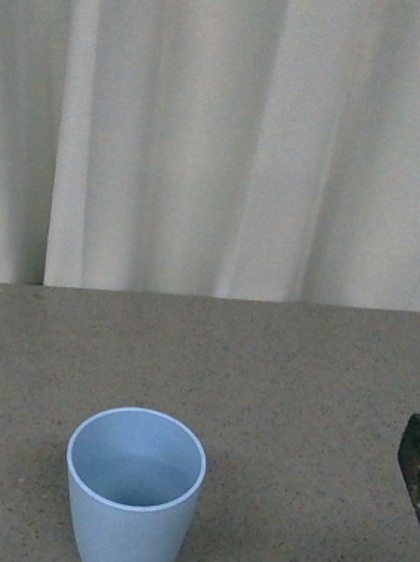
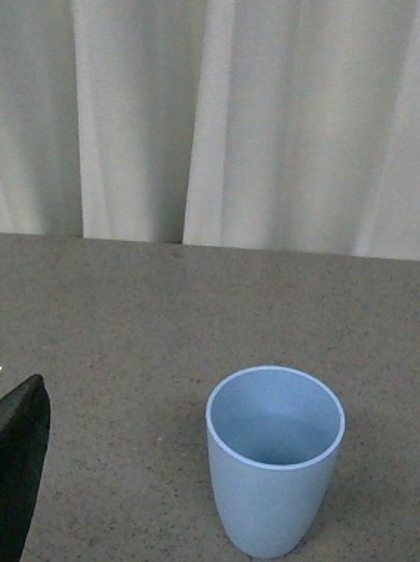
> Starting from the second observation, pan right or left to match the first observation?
right
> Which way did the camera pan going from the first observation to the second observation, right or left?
left
